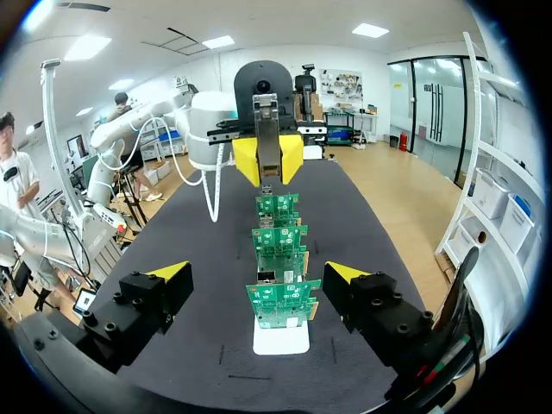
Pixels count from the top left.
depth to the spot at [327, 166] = 72 cm
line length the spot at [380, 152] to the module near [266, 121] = 394 cm
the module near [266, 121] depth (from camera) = 10 cm
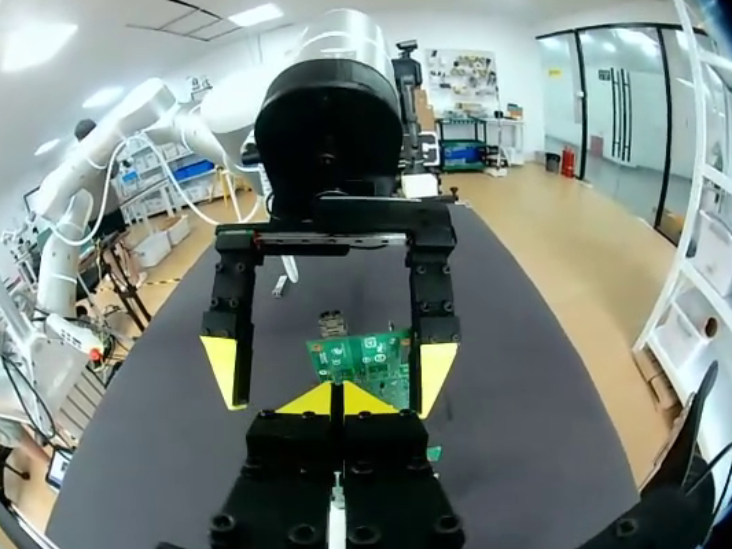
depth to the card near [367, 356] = 18 cm
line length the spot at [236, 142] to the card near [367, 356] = 24 cm
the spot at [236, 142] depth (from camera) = 25 cm
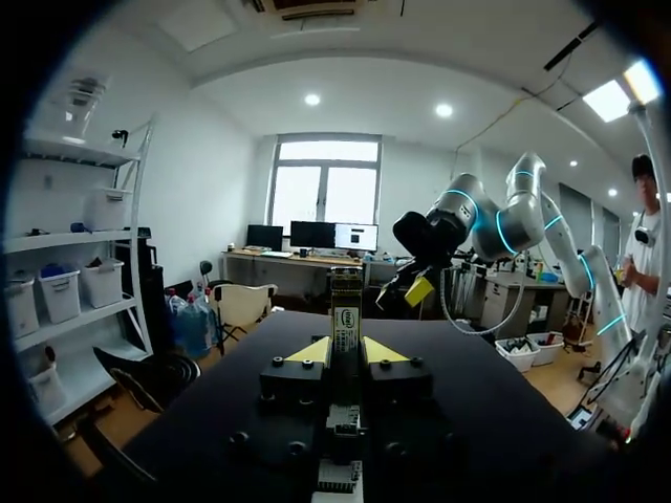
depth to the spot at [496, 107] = 151 cm
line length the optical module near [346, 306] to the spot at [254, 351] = 44 cm
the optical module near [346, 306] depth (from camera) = 11 cm
